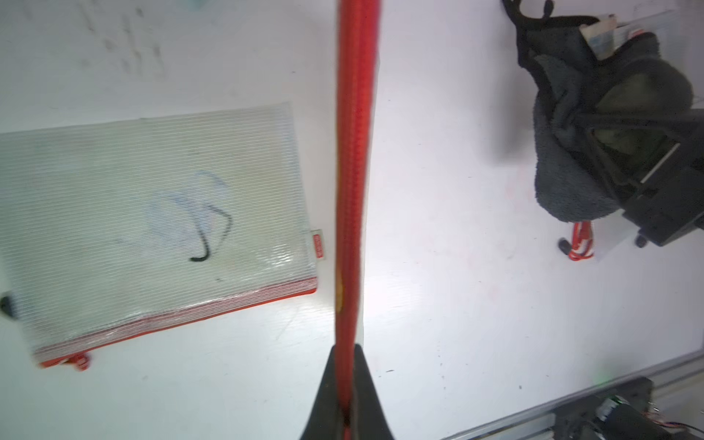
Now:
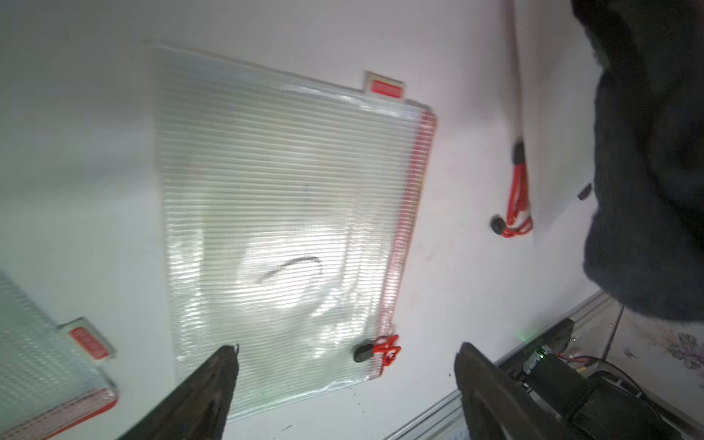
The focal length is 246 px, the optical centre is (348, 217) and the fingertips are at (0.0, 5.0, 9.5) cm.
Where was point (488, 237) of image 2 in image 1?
[556, 254]
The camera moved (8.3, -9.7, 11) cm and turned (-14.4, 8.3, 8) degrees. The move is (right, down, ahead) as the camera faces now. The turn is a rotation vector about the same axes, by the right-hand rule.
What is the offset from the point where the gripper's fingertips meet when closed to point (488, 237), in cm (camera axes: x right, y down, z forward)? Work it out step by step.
Same point in image 1: (556, 254)
Lens distortion: small
Corrected for the turn = (556, 254) rotated by (14.4, -8.3, -8) degrees = (501, 167)
Disparity in y = 167 - 237 = -70 px
Pixels from centre = 167 - 217 = -50 px
Depth = (focal length × move down - pixels from centre × move ahead) / disparity = (246 × (-9.7) - (-50) × 11) / (-70) = (-2386.2 - (-550)) / (-70) = -1836.2 / (-70) = 26.2 cm
Right of the camera = (x - centre x) × depth / focal length = (488 - 348) × 26.2 / 246 = 14.9 cm
Down from the camera = (y - centre y) × depth / focal length = (237 - 217) × 26.2 / 246 = 2.1 cm
From the fingertips = (right, down, depth) - fingertips = (14.9, 2.1, 26.2) - (0.0, 5.0, 9.5) = (14.9, -2.9, 16.7) cm
Between the fingers? no
